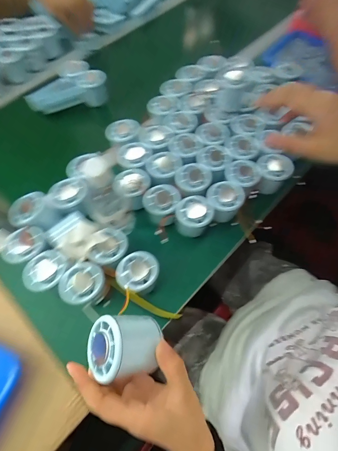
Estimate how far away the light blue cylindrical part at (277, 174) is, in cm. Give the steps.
Edges: (272, 153), (272, 194)
Physical size: about 7.6 cm
Apparent size = 194 - 153 = 41 px
Focal length: about 250 px
Distance = focal length * physical size / apparent size = 250 * 7.6 / 41 = 46.3 cm
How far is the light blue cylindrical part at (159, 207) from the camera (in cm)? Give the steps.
Edges: (166, 184), (166, 224)
Physical size: about 7.2 cm
Apparent size = 224 - 184 = 40 px
Distance = focal length * physical size / apparent size = 250 * 7.2 / 40 = 45.0 cm
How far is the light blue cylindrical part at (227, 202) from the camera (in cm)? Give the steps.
Edges: (225, 181), (225, 223)
Physical size: about 7.4 cm
Apparent size = 223 - 181 = 42 px
Distance = focal length * physical size / apparent size = 250 * 7.4 / 42 = 44.0 cm
